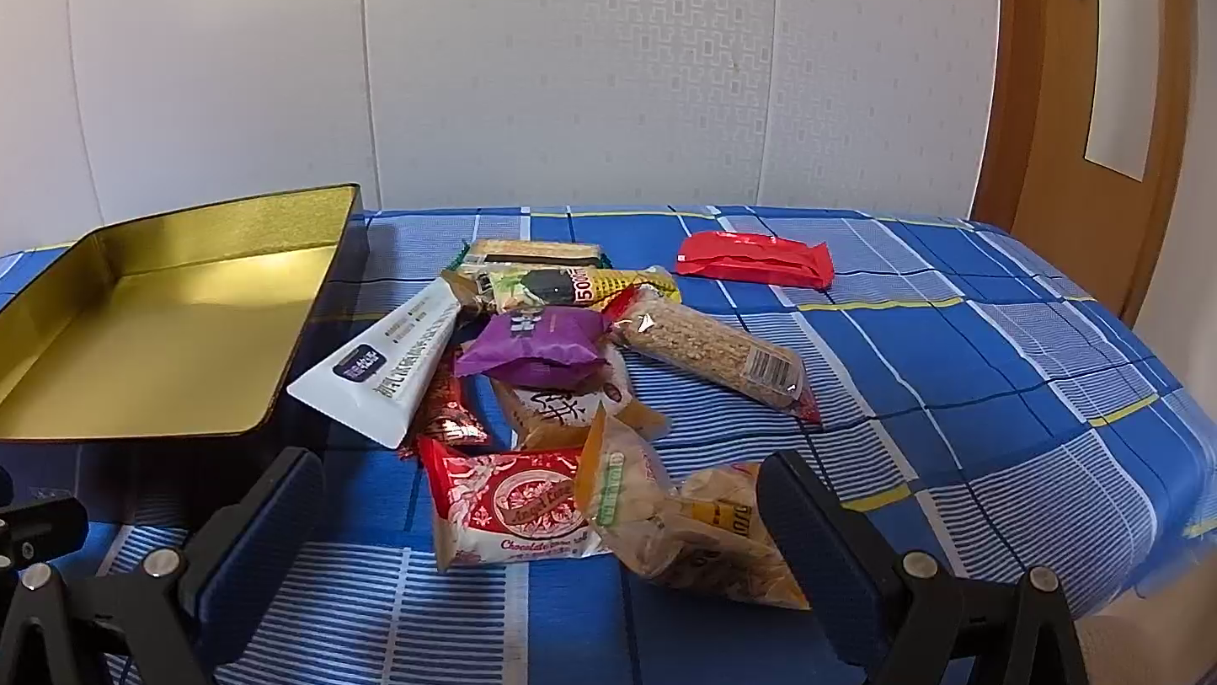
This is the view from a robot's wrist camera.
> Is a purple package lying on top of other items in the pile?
Yes, it is.
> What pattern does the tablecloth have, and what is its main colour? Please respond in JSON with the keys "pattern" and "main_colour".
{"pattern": "plaid", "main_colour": "blue"}
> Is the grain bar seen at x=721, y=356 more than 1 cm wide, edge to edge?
Yes
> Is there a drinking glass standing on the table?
No, there is not.
